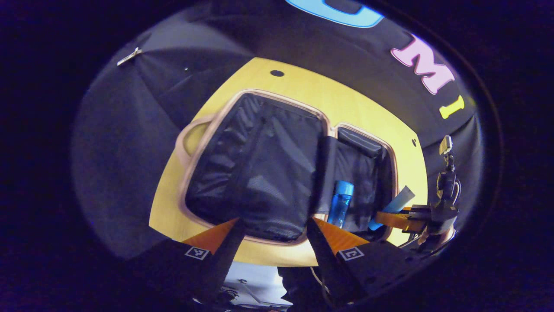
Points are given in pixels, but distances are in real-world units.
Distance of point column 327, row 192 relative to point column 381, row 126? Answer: That's roughly 0.506 meters.
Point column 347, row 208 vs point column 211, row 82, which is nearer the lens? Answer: Point column 347, row 208, I think.
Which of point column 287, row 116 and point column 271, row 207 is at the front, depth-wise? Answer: Going with point column 271, row 207.
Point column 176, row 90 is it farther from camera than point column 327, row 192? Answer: yes
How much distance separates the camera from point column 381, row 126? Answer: About 0.474 meters from the camera.
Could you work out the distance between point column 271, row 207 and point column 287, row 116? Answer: ~0.217 meters
